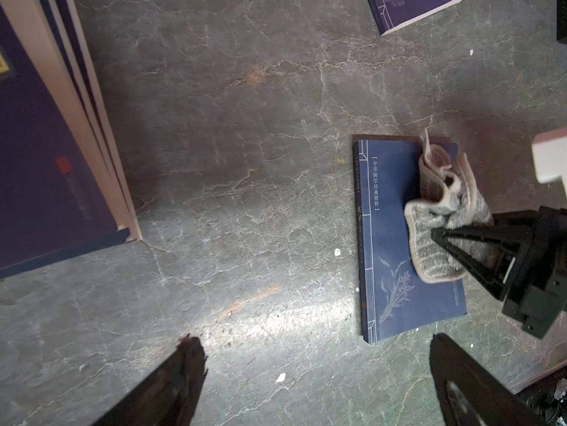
> Going 0.3 meters along the direction the fingers point: short of the bunched grey cloth at (x=435, y=214) still? Write 1 for yes and 0 for no.
0
> what sideways move puts the gripper in line with the bunched grey cloth at (x=435, y=214) in metres?
right 0.117 meters
